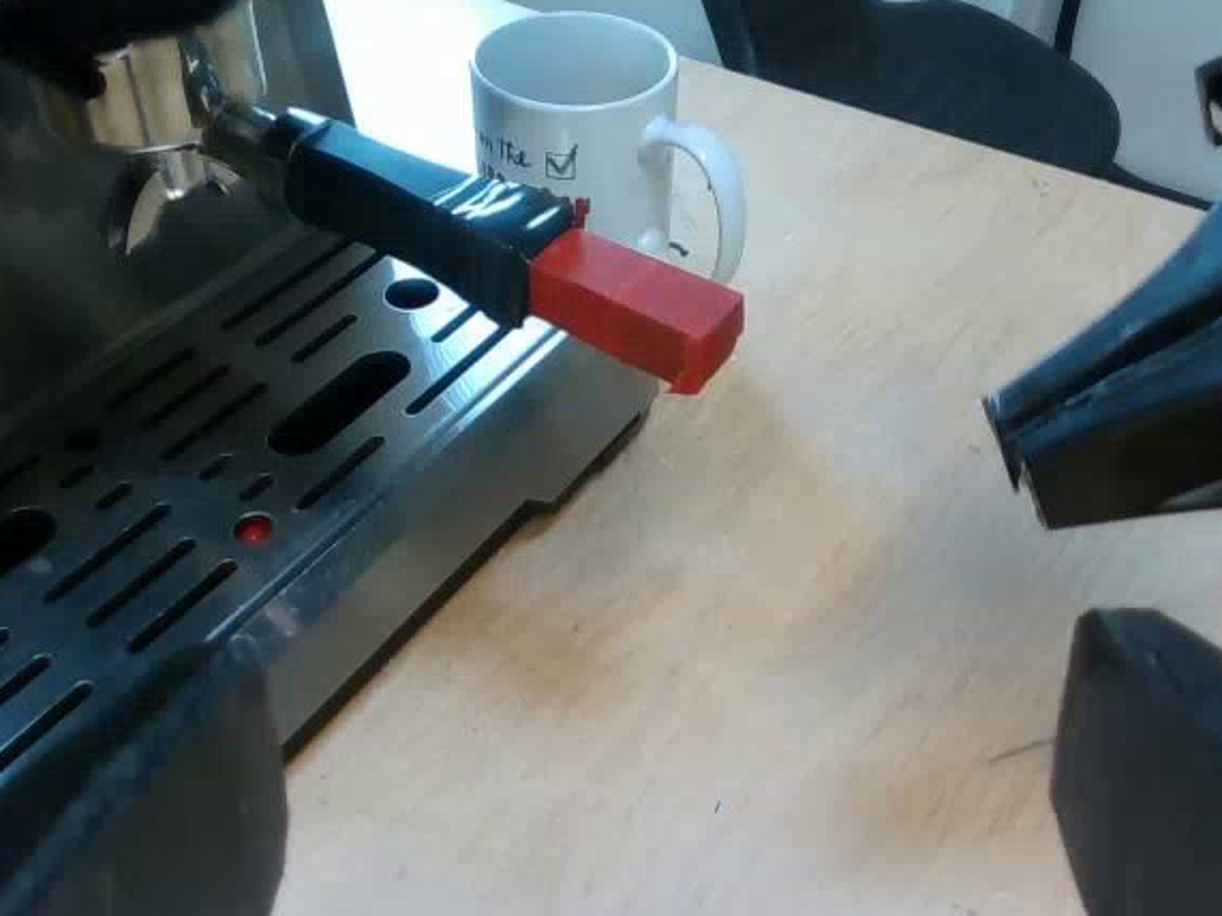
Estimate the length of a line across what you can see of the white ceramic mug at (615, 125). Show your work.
True size ≈ 11.9 cm
Endpoints: (474, 55), (742, 189)
Size in the image = √((742 − 474)² + (189 − 55)²) = 300 px
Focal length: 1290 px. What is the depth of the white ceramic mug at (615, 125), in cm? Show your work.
Distance from the camera = focal length × true size / size in the image = 1290 × 11.9 / 300 = 51.2 cm
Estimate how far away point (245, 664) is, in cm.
11.1
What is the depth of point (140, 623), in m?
0.342
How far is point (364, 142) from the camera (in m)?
0.323
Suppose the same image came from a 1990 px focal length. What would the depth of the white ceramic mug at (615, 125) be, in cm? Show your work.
Distance from the camera = focal length × true size / size in the image = 1990 × 11.9 / 300 = 78.9 cm
